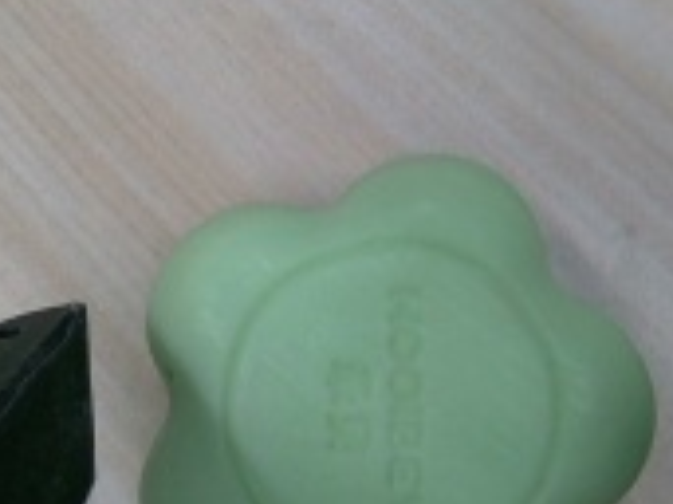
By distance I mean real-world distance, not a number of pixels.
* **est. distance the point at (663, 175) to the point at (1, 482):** 11.3 cm.
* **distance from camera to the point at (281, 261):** 10.4 cm.
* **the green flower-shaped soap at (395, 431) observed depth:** 9.9 cm.
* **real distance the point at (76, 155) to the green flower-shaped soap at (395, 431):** 7.3 cm.
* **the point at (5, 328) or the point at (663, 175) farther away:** The point at (663, 175).
